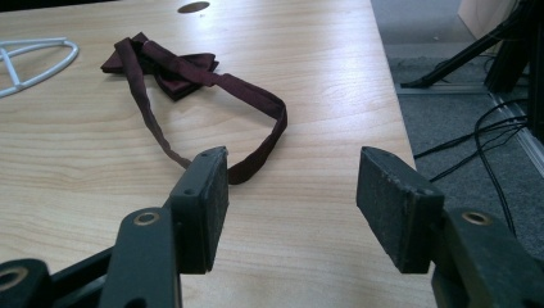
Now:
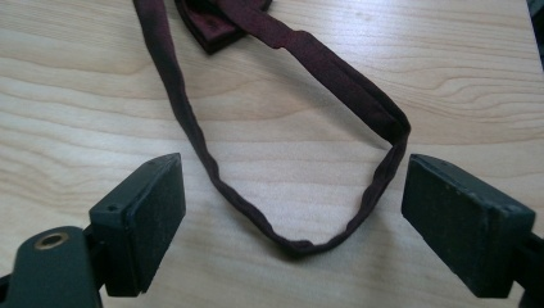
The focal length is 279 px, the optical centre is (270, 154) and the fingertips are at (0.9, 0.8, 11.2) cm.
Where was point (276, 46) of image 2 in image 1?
[211, 85]
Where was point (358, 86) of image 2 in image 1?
[257, 93]
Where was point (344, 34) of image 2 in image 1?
[261, 77]
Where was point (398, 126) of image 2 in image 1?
[279, 108]
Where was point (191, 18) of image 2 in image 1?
[163, 82]
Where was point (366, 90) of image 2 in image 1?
[264, 96]
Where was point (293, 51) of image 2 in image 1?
[220, 84]
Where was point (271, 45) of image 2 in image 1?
[209, 85]
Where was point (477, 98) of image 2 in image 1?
[347, 93]
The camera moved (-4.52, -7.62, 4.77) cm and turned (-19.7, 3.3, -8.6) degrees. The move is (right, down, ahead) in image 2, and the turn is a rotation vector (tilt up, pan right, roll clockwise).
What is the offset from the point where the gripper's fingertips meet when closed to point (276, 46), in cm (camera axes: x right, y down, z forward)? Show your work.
In image 1: (211, 85)
Lens distortion: small
With the camera's turn undone = (211, 85) rotated by (19.7, -3.3, 8.6) degrees = (203, -45)
Disparity in y = -45 − 46 = -91 px
Pixels from centre = -45 − 154 = -199 px
Depth = (focal length × move down − pixels from centre × move ahead) ÷ disparity = (279 × (-7.62) − (-199) × 4.77) ÷ (-91) = (-2125.98 − (-949.23)) ÷ (-91) = -1176.75 ÷ (-91) = 12.9 cm
Right of the camera = (x − centre x) × depth ÷ focal length = (276 − 270) × 12.9 ÷ 279 = 0.3 cm
Down from the camera = (y − centre y) × depth ÷ focal length = (46 − 154) × 12.9 ÷ 279 = -5.0 cm
From the fingertips = (right, down, depth) − fingertips = (0.3, -5.0, 12.9) − (0.9, 0.8, 11.2) = (-0.6, -5.8, 1.7) cm
Is that point where the fingertips would close? no
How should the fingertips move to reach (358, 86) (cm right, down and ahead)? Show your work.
In image 1: (257, 93)
Lens distortion: small
With the camera's turn undone = (257, 93) rotated by (19.7, -3.3, 8.6) degrees = (256, -24)
Disparity in y = -24 − 86 = -110 px
Pixels from centre = -24 − 154 = -178 px
Depth = (focal length × move down − pixels from centre × move ahead) ÷ disparity = (279 × (-7.62) − (-178) × 4.77) ÷ (-110) = (-2125.98 − (-849.06)) ÷ (-110) = -1276.92 ÷ (-110) = 11.6 cm
Right of the camera = (x − centre x) × depth ÷ focal length = (358 − 270) × 11.6 ÷ 279 = 3.7 cm
Down from the camera = (y − centre y) × depth ÷ focal length = (86 − 154) × 11.6 ÷ 279 = -2.8 cm
From the fingertips = (right, down, depth) − fingertips = (3.7, -2.8, 11.6) − (0.9, 0.8, 11.2) = (2.8, -3.6, 0.4) cm
Is that point where the fingertips would close? no
